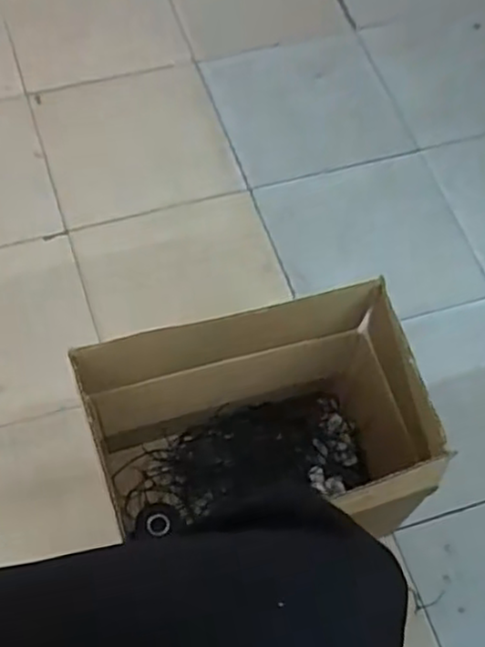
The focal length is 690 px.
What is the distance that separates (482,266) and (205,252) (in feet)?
1.89

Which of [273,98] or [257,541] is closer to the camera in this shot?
[257,541]

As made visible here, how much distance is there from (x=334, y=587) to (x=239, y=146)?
4.402ft

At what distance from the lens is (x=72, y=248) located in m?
1.51

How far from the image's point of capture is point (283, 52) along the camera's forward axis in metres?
1.71

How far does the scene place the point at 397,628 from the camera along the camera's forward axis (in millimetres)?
386

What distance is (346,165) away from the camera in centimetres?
162.5

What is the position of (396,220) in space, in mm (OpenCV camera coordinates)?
(327, -208, 1555)

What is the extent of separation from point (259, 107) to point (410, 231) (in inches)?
17.44

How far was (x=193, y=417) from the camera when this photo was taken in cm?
121.2

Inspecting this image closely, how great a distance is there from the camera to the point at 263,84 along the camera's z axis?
1685 mm

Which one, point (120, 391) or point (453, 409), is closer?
point (120, 391)

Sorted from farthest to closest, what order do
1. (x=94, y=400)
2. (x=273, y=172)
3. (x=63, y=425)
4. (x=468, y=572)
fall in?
(x=273, y=172) → (x=63, y=425) → (x=468, y=572) → (x=94, y=400)

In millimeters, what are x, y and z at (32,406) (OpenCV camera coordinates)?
(-401, 162, 1307)

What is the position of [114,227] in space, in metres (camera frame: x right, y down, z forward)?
(-0.276, -0.195, 1.555)

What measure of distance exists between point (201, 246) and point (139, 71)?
1.678 feet

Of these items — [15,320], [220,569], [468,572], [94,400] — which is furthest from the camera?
[15,320]

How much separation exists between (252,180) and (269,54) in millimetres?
297

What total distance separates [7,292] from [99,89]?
59.2 cm

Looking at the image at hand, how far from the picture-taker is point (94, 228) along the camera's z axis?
1547 mm

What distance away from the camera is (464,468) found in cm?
124.3

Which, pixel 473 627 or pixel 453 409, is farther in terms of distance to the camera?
pixel 453 409

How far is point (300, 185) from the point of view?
161.4 cm
